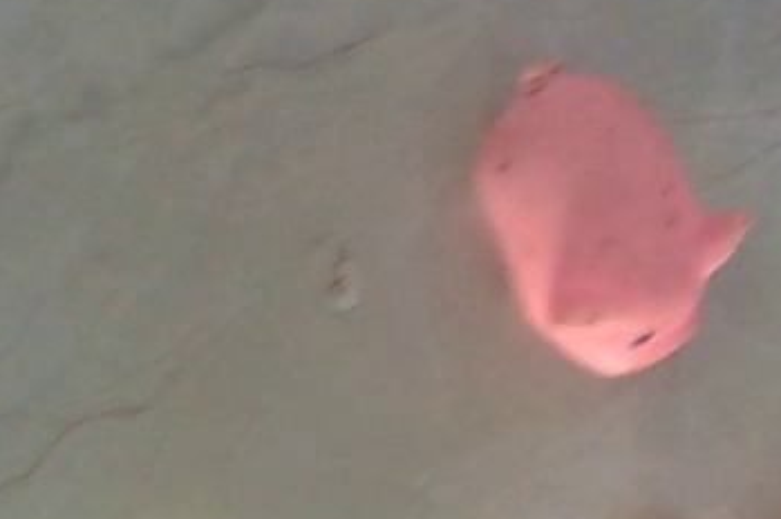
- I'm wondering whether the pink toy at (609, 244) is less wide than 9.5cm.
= yes
